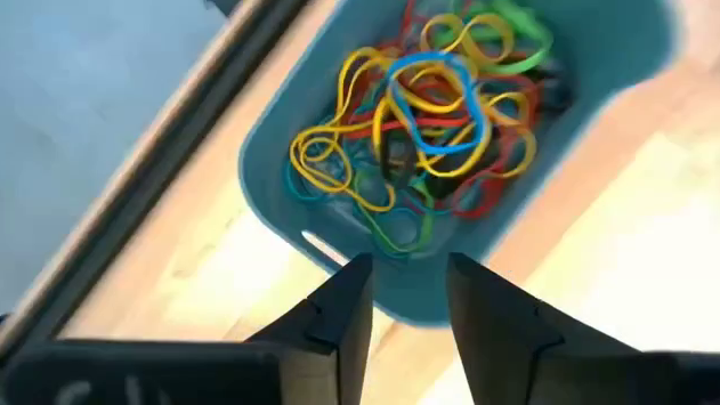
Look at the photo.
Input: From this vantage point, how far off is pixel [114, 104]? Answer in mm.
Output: Approximately 963 millimeters.
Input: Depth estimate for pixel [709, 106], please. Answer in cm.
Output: Looks like 24.2 centimeters.
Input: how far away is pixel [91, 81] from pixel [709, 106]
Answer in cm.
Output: Just about 120.9 centimeters.
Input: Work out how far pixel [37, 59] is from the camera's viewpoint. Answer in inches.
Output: It's 38.4 inches away.
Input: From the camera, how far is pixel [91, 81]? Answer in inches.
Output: Looks like 38.1 inches.
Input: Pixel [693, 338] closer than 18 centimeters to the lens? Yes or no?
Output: No
